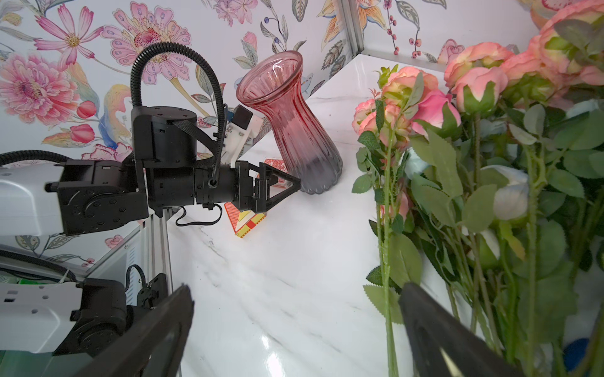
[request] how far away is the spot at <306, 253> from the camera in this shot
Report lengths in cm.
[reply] Around 35.7 cm
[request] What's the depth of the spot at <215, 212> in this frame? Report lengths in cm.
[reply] Around 51.4 cm
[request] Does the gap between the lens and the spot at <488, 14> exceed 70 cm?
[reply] Nope
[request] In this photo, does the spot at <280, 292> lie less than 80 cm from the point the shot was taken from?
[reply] Yep
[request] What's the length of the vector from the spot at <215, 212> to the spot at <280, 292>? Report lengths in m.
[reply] Around 0.261 m
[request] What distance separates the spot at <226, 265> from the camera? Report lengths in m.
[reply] Around 0.415 m
